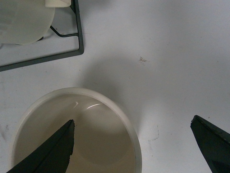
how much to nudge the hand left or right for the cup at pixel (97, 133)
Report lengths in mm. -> 31 mm left
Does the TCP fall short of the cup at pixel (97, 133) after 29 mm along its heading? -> yes
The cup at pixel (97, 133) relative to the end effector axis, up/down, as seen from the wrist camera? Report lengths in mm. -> 70 mm down
